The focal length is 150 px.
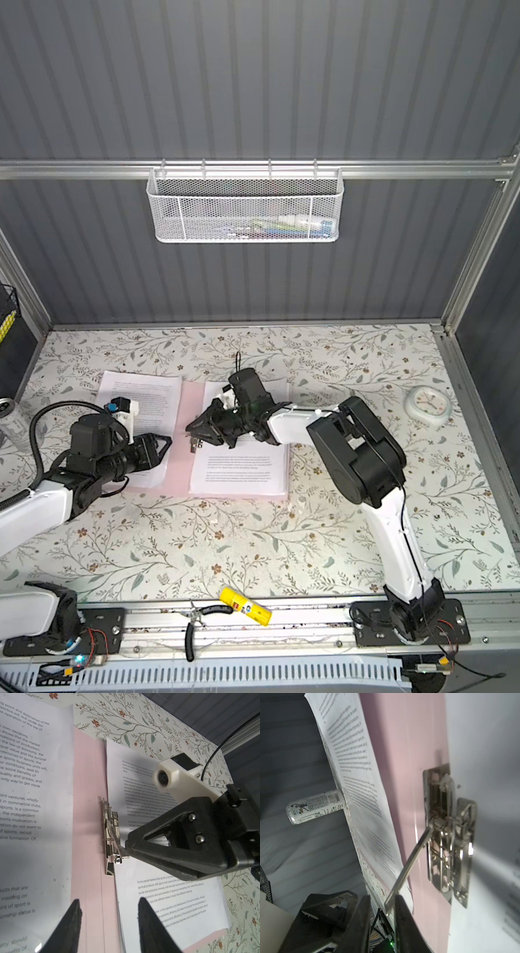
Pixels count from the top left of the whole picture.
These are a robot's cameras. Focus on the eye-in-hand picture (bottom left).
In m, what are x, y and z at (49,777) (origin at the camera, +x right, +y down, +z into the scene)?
(-0.099, -0.053, 0.168)

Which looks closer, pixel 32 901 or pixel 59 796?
pixel 32 901

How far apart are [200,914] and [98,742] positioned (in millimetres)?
327

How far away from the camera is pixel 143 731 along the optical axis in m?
0.35

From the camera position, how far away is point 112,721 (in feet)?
0.93

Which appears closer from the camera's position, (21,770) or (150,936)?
(150,936)

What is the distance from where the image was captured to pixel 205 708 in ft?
1.80

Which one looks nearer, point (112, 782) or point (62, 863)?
point (62, 863)

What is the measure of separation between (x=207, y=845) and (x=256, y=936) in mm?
413

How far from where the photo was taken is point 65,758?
18.8 cm

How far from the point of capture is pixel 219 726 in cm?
64.4

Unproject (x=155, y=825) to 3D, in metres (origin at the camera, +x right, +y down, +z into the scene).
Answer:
(0.024, 0.002, 0.150)

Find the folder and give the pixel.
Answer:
[88, 783]

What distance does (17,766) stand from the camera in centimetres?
14.7

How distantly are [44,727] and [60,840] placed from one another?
148 millimetres

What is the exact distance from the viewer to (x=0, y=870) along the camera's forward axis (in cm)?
11.5

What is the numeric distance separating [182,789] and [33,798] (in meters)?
0.18

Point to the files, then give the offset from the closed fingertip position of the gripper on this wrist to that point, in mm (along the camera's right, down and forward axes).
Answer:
(171, 895), offset (77, 56, 148)

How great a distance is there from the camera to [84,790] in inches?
7.56
